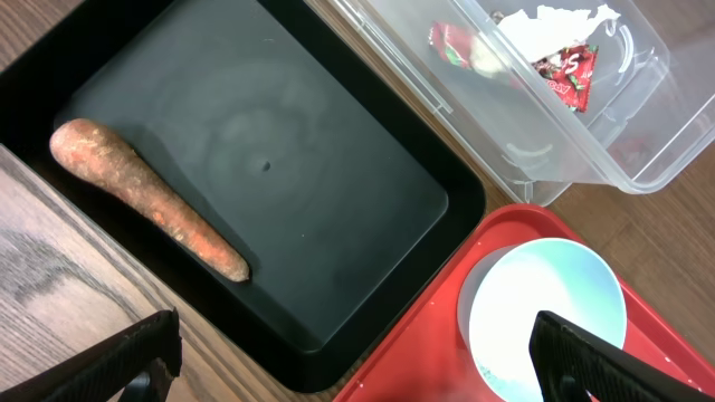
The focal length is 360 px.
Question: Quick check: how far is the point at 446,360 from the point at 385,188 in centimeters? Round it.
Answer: 14 cm

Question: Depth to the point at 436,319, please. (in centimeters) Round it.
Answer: 28 cm

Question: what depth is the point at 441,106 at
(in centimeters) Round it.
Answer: 28 cm

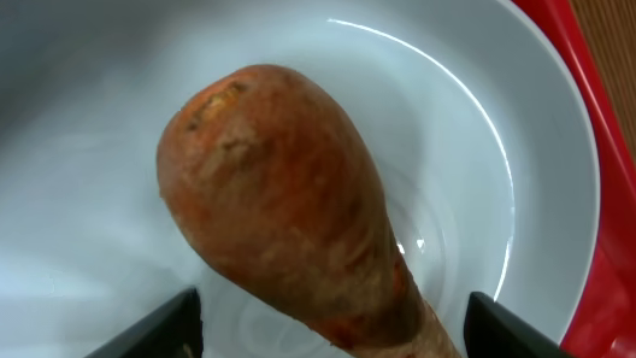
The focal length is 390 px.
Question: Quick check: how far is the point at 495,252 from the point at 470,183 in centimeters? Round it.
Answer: 3 cm

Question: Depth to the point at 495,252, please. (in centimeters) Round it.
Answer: 13 cm

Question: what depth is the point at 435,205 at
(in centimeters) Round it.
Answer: 12 cm

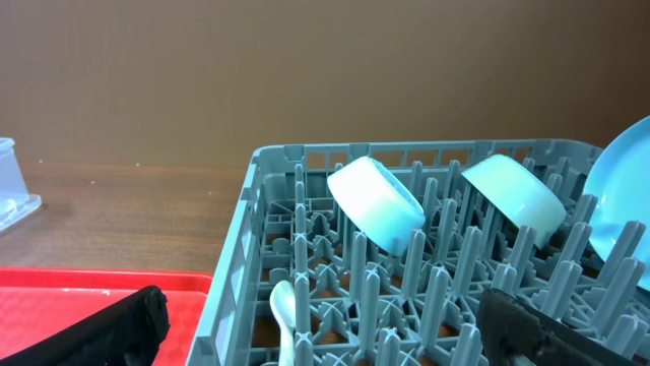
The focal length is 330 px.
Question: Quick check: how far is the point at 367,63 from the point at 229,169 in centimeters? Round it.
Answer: 33 cm

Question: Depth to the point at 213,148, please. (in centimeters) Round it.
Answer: 64 cm

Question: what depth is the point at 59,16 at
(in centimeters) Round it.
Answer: 56 cm

